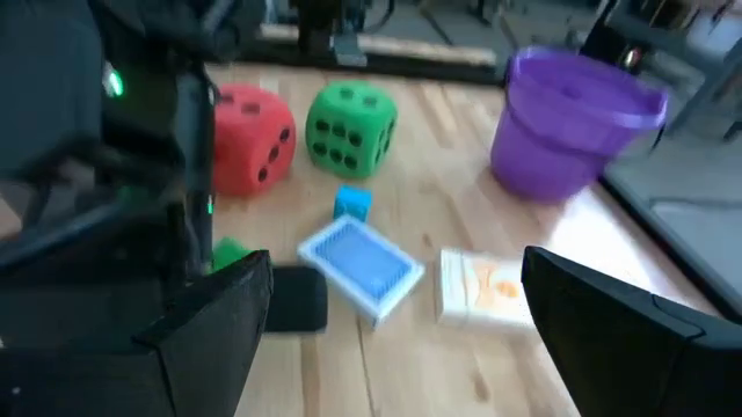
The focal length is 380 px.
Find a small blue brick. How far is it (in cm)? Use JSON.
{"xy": [353, 205], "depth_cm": 34.7}
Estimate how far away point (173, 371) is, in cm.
6.1
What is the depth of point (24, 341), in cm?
12.6
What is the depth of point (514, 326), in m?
0.299
